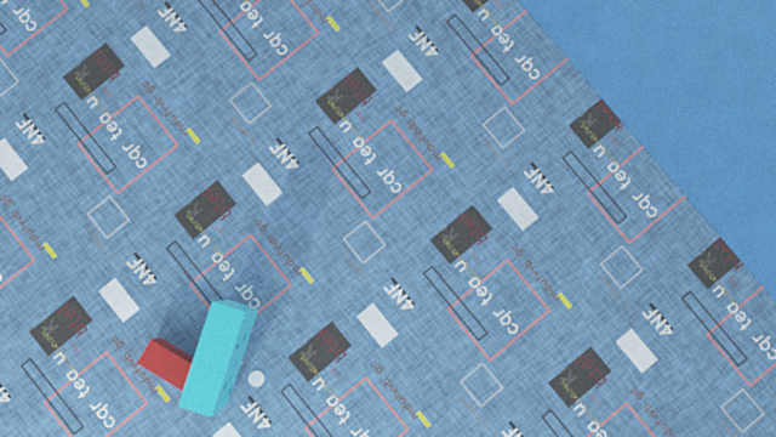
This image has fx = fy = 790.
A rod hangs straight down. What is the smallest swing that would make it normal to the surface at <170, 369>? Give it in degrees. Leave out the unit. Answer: 0
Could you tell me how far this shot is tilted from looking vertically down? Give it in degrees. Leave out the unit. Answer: 5
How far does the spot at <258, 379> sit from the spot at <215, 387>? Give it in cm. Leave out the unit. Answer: 11.2
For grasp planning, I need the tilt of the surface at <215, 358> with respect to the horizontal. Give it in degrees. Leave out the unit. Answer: 0
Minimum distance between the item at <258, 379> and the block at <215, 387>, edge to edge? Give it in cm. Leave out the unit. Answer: 1.6
